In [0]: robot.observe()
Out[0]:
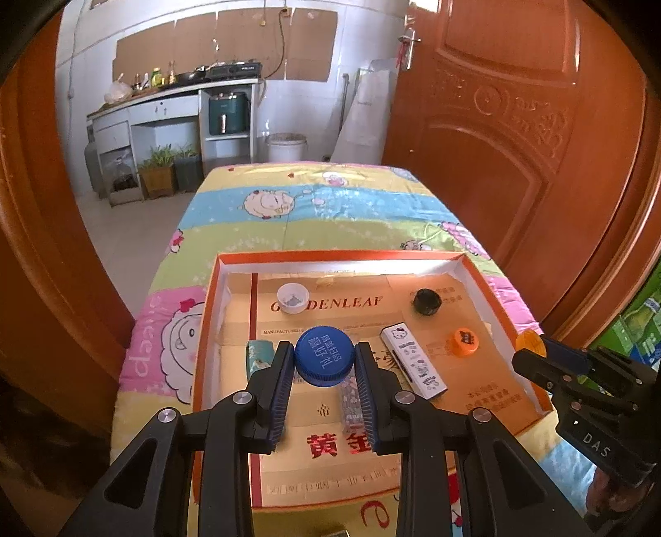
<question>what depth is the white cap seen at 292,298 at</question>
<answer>242 millimetres or so.</answer>
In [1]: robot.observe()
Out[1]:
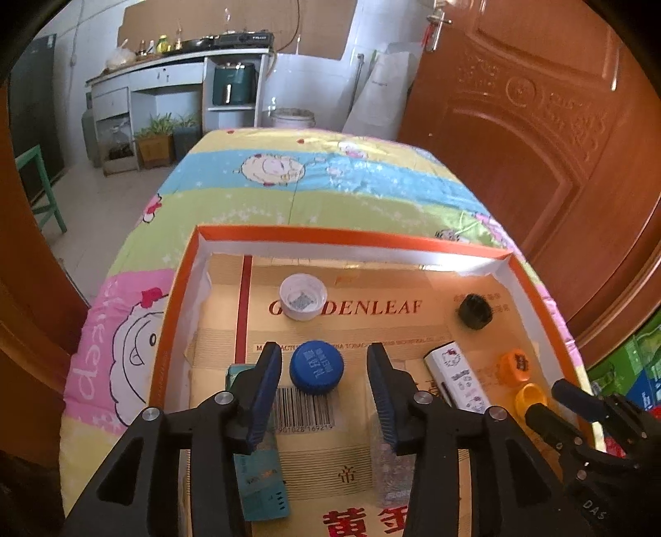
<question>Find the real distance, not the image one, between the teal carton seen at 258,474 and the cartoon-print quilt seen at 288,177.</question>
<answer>About 299 millimetres apart.</answer>
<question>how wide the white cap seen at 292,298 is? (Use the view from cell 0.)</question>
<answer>It measures about 31 millimetres.</answer>
